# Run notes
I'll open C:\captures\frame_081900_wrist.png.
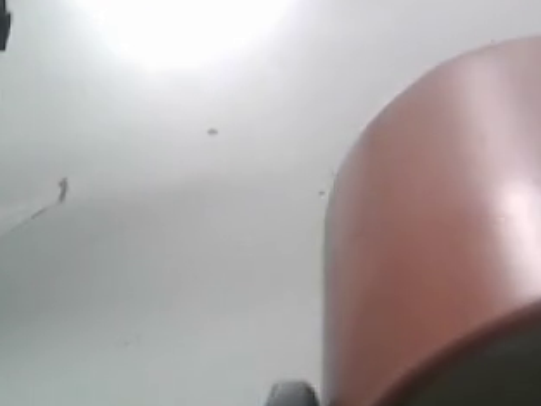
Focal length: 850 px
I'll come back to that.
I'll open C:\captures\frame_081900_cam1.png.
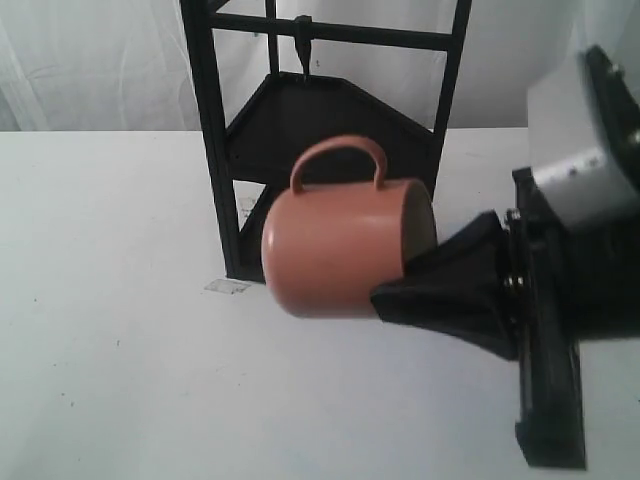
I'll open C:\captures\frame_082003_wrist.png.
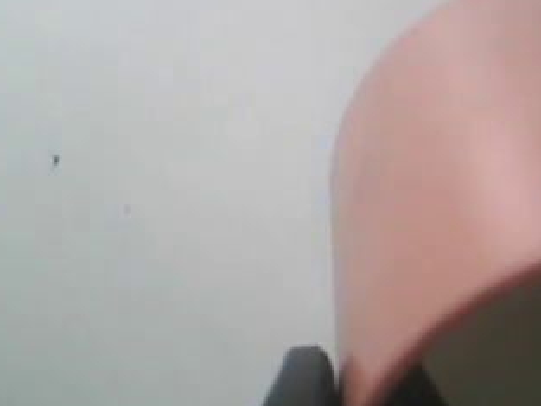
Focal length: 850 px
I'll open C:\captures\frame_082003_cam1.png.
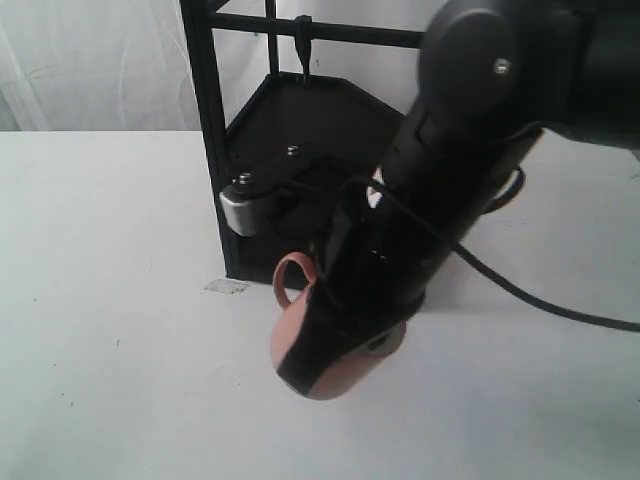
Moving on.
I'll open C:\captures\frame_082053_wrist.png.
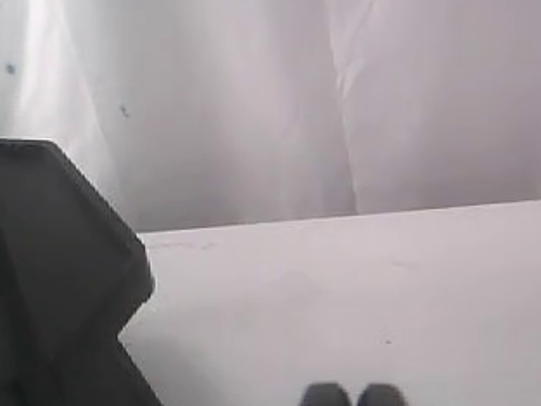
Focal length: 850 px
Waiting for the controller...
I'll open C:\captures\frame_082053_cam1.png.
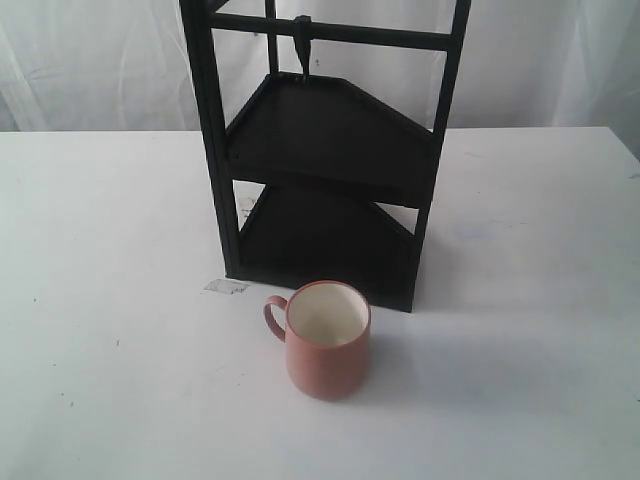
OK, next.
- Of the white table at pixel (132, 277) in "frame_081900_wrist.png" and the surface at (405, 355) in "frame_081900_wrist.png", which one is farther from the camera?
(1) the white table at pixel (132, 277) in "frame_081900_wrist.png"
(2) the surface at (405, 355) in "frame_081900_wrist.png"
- 1
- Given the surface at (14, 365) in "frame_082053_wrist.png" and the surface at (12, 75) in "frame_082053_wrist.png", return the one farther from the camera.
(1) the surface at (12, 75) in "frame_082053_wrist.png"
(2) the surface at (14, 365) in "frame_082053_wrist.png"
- 1
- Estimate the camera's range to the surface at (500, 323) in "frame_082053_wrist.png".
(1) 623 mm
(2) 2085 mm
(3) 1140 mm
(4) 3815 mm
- 1
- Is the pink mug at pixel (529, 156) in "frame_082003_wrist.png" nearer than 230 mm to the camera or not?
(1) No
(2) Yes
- 2
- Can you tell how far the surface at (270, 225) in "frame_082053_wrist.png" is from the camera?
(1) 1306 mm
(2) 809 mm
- 2
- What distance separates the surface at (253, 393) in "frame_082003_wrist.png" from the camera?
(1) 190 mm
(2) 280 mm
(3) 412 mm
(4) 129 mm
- 2
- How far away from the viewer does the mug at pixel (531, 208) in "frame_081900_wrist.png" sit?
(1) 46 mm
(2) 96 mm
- 2
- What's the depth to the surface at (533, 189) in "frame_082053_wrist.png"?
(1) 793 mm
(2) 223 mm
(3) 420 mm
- 1
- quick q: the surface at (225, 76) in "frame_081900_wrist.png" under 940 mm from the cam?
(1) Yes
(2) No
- 1
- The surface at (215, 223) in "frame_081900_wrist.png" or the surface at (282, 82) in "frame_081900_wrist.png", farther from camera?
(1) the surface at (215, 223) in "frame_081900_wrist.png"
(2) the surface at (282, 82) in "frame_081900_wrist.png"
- 2
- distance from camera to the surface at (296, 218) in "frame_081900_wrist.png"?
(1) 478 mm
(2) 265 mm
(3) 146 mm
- 1
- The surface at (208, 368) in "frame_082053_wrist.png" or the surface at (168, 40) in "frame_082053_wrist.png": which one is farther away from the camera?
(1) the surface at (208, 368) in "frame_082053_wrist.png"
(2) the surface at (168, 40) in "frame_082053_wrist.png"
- 2
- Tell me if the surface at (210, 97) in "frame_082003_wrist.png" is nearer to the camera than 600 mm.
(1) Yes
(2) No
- 1
